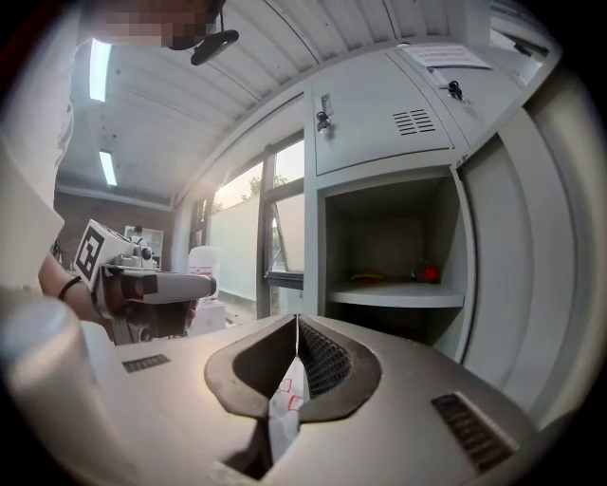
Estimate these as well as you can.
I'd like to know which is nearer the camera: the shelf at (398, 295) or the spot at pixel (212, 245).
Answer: The shelf at (398, 295)
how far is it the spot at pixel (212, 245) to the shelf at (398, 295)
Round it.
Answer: 259 centimetres
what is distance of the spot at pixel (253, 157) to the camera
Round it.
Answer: 177 centimetres
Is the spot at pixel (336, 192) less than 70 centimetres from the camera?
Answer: Yes
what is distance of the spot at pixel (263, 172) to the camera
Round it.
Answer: 154 centimetres
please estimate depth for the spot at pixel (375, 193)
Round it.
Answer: 28 centimetres
